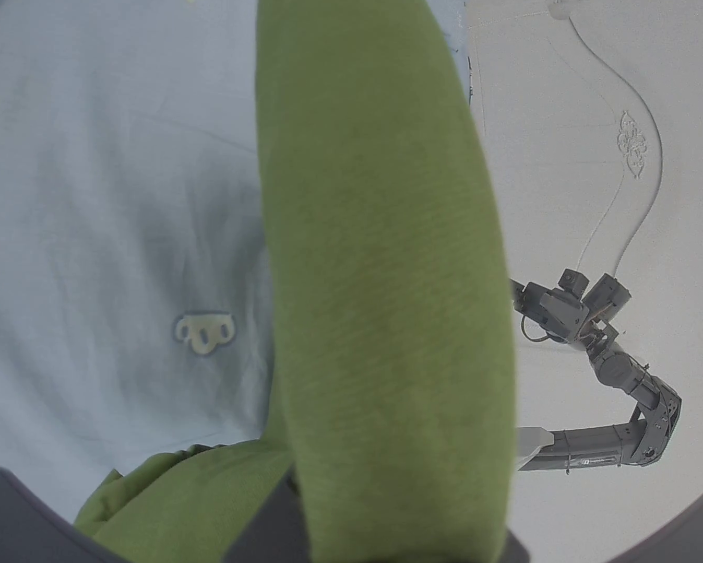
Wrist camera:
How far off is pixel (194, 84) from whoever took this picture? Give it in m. Approx. 0.159m
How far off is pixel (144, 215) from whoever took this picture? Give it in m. Approx. 0.153m
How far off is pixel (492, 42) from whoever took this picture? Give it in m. Approx. 0.737m
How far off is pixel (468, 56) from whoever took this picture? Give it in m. Approx. 0.795m
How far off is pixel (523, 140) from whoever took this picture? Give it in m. Approx. 0.733m
